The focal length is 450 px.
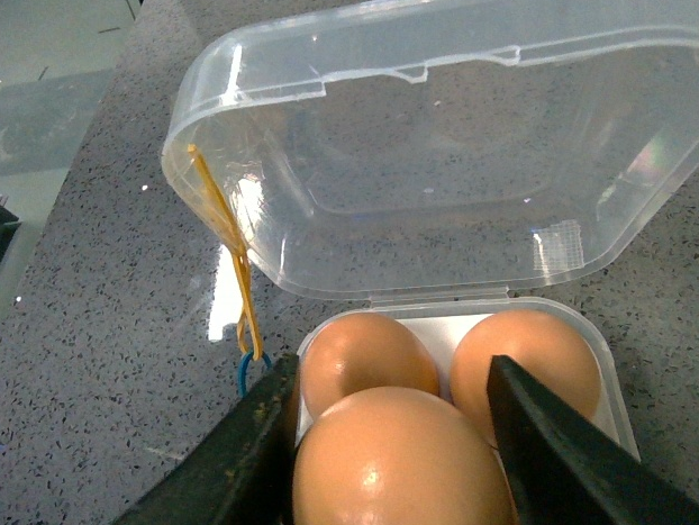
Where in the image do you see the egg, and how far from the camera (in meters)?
[400,465], 0.071 meters

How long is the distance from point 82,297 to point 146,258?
0.127 feet

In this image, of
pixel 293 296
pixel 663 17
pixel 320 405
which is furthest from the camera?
pixel 293 296

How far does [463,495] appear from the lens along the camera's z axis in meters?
0.069

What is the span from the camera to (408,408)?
3.18 inches

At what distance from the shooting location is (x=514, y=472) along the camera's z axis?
0.089m

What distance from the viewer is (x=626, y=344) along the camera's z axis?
168 mm

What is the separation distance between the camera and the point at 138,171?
28.2cm

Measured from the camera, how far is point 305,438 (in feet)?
0.279

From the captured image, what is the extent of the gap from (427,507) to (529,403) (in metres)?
0.029

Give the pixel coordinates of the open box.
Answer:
[439, 161]

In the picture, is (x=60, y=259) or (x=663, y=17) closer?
(x=663, y=17)

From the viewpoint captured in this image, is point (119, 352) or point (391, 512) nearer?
point (391, 512)

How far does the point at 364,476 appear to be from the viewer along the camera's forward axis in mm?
71

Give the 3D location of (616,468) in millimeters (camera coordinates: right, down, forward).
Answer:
(39, 30, 65)

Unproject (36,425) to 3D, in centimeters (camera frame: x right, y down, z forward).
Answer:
(-14.2, 7.4, 20.1)

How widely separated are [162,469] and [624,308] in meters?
0.195

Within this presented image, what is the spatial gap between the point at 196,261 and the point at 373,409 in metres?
0.175

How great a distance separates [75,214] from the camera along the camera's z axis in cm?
27.2
